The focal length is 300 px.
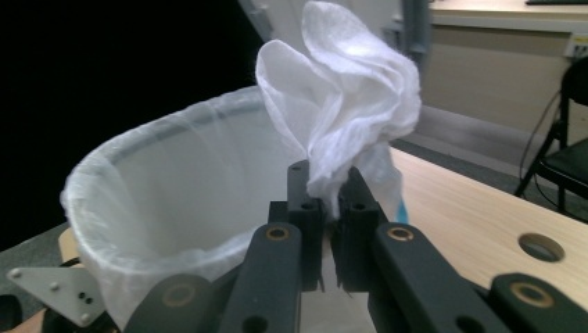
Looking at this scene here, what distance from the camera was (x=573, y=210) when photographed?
3.835ft

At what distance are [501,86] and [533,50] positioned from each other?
0.704 feet

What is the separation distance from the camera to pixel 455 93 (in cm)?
173.2

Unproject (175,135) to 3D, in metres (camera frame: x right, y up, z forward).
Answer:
(-0.111, 0.029, 0.284)

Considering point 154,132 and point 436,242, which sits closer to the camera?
point 154,132

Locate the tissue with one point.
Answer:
(347, 89)

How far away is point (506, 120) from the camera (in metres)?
1.58

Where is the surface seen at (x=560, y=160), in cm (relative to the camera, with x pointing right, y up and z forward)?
(81.0, 1.8, 90.6)

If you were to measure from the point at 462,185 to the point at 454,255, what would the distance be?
6.41 inches

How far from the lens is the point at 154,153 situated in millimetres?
274

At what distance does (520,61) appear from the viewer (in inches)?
55.58

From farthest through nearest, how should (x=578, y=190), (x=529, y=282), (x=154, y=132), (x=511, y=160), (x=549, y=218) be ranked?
(x=511, y=160)
(x=578, y=190)
(x=549, y=218)
(x=154, y=132)
(x=529, y=282)

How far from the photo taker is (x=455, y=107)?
5.817 ft

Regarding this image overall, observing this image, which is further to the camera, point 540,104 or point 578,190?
point 540,104

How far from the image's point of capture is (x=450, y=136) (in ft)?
6.15

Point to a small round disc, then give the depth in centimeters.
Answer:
(541, 246), 40.6 centimeters

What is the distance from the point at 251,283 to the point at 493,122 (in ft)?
6.38

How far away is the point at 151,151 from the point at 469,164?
188.1 centimetres

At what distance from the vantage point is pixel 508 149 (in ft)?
5.33
